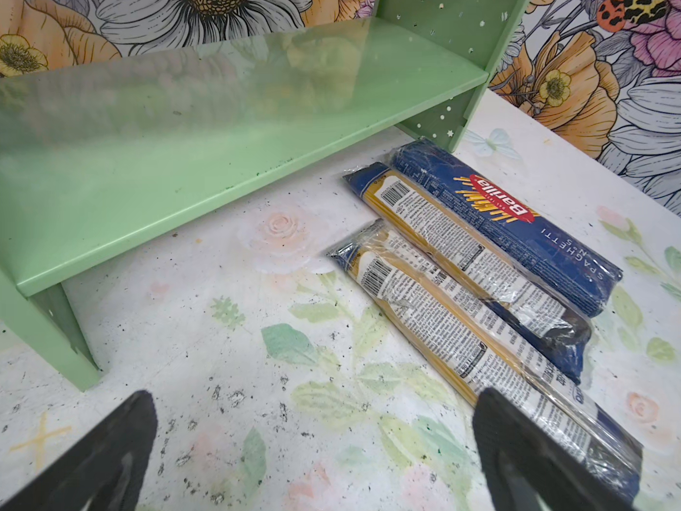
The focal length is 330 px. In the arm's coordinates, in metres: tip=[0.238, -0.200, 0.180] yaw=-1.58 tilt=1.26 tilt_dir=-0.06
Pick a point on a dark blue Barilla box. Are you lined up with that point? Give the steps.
Dark blue Barilla box: pixel (519, 230)
Where the gripper would land if lowered straight down: (277, 504)
Gap right in the picture ≈ 0.249 m
Gap up in the picture ≈ 0.218 m
Picture right, in the arm's axes = (cos(yaw), sin(yaw)) = (cos(-1.58), sin(-1.58)) = (-0.009, -1.000)
Picture up, in the arm's axes = (-sin(yaw), cos(yaw)) = (1.000, -0.009)
Move = gap right * picture right + gap up * picture up = 0.249 * (-0.009, -1.000) + 0.218 * (1.000, -0.009) = (0.216, -0.251) m
Target = tip + move = (0.238, -0.200) + (0.216, -0.251) = (0.454, -0.451) m
Distance to move = sqrt(0.216^2 + (-0.251)^2) = 0.331 m
Lined up (within 0.02 m)? 0.331 >= 0.02, so no
